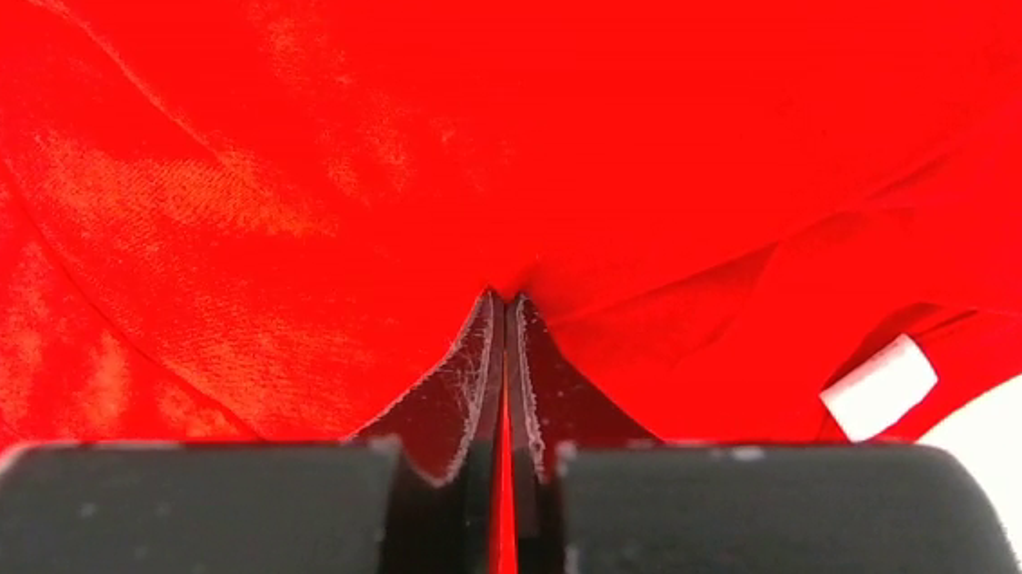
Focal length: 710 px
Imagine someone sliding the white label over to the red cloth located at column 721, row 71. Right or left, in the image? Left.
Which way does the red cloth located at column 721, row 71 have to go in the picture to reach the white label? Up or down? Down.
